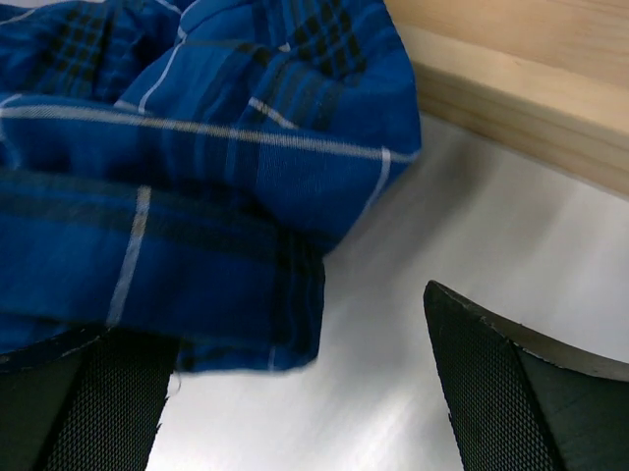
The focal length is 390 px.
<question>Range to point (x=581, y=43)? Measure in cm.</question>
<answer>19.3 centimeters.</answer>
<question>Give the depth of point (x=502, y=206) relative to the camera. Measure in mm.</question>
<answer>193 millimeters.</answer>
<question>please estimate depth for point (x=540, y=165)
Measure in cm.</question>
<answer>18.9 centimeters.</answer>
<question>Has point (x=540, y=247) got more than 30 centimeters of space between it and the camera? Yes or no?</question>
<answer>No.</answer>
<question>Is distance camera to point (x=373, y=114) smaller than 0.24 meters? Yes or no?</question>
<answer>Yes.</answer>
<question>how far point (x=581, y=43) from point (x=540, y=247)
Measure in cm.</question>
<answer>10.8 centimeters.</answer>
